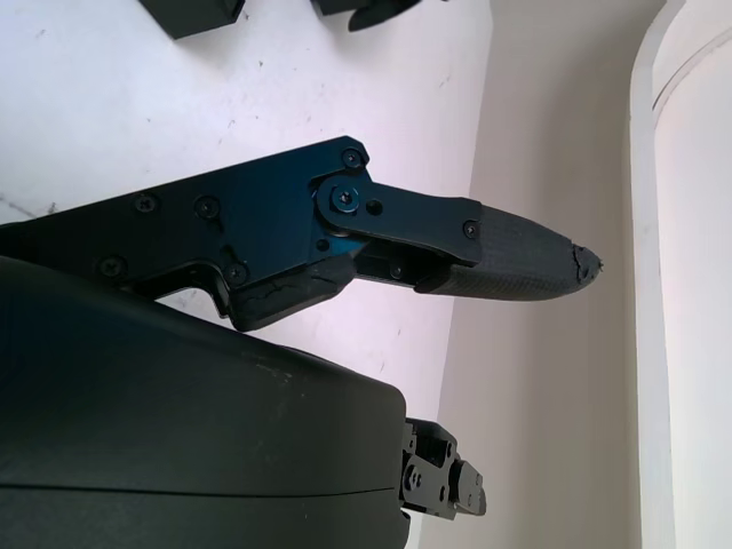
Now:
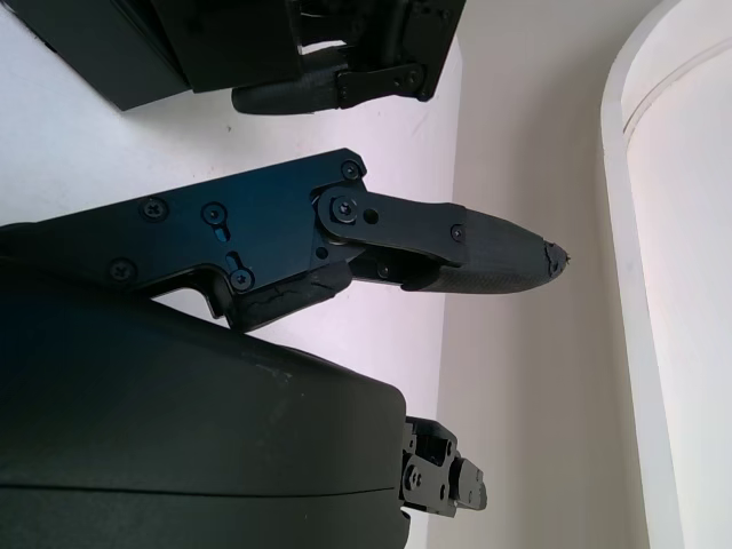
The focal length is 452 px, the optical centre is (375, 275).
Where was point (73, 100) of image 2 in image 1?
[135, 22]
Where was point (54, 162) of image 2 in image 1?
[120, 73]
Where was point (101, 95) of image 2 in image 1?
[157, 21]
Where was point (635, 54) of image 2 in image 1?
[673, 24]
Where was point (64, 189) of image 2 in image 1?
[126, 96]
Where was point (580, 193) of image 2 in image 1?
[603, 165]
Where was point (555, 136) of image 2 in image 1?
[583, 107]
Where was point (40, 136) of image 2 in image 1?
[110, 50]
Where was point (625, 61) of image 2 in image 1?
[661, 31]
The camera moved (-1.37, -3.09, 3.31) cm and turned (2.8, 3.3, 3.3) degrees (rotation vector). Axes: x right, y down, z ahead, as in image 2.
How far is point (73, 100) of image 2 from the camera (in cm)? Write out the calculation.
In image 1: (135, 22)
Lens distortion: small
Corrected for the turn = (135, 22) rotated by (-2.8, -3.3, -3.3) degrees = (93, 57)
Parallax in y = 57 - 100 = -43 px
Pixels from centre = 57 - 275 = -218 px
Depth = (focal length * move down - pixels from centre * move ahead) / parallax = (452 * (-3.09) - (-218) * 3.31) / (-43) = (-1396.68 - (-721.58)) / (-43) = -675.1 / (-43) = 15.7 cm
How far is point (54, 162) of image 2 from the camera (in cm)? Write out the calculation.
In image 1: (120, 73)
Lens distortion: small
Corrected for the turn = (120, 73) rotated by (-2.8, -3.3, -3.3) degrees = (79, 108)
Parallax in y = 108 - 162 = -54 px
Pixels from centre = 108 - 275 = -167 px
Depth = (focal length * move down - pixels from centre * move ahead) / parallax = (452 * (-3.09) - (-167) * 3.31) / (-54) = (-1396.68 - (-552.77)) / (-54) = -843.91 / (-54) = 15.6 cm
